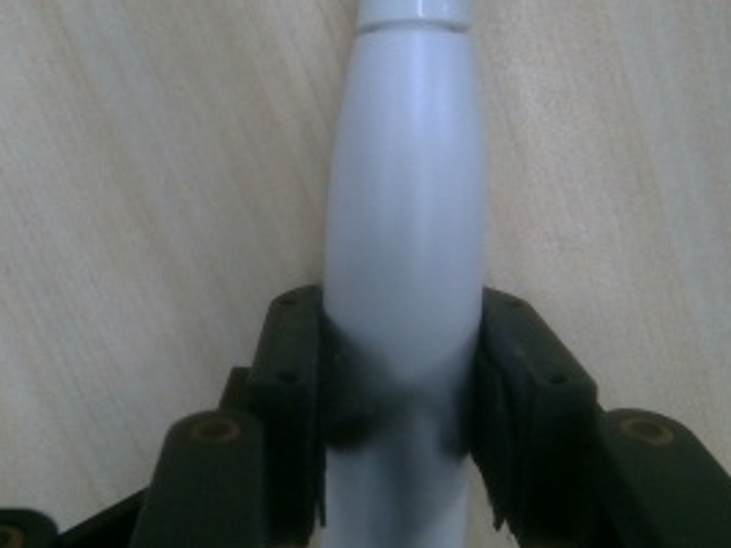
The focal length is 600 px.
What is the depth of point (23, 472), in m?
0.120
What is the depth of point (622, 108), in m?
0.099
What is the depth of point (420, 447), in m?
0.082
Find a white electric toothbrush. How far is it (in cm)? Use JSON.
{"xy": [403, 239], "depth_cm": 7.5}
